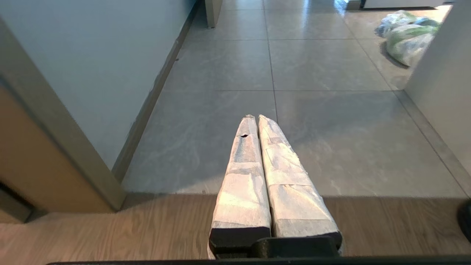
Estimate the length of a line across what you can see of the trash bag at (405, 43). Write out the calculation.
Real span ≈ 24.2 cm
Endpoints: (396, 59), (417, 25)
Apparent span = √((417 − 396)² + (59 − 25)²) = 40 px
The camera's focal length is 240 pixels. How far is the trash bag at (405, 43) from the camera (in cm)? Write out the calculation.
Distance = focal length × real span ÷ apparent span = 240 × 24.2 ÷ 40 = 145.2 cm
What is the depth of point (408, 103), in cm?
115.3
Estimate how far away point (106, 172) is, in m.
0.733
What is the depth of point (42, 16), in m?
0.543
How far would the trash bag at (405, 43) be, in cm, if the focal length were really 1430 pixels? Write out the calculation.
Distance = focal length × real span ÷ apparent span = 1430 × 24.2 ÷ 40 = 865.1 cm
